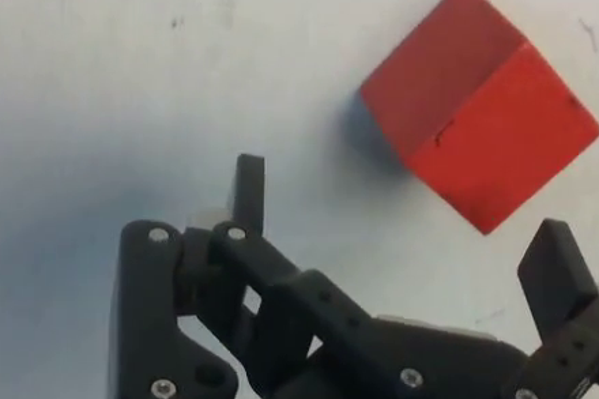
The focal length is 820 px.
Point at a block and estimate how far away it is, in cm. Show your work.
Location: (468, 104)
Opposite edges: (404, 39), (547, 182)
Span in the image = √((547 − 404)² + (182 − 39)²) = 202 px
True span ≈ 6.7 cm
Depth = focal length × true span / span in the image = 820 × 6.7 / 202 = 27.2 cm
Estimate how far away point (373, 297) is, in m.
0.356
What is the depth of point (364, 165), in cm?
31.1
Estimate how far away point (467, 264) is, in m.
0.355
